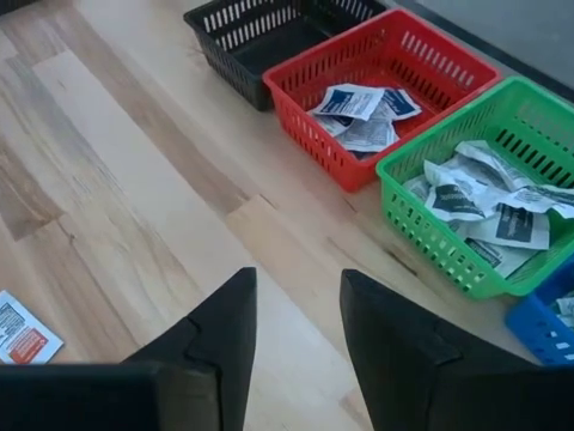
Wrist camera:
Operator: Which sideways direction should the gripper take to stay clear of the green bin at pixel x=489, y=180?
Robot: Left.
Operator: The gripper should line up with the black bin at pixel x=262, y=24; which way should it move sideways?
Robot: Left.
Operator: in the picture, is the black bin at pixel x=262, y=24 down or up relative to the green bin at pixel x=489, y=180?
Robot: Up.
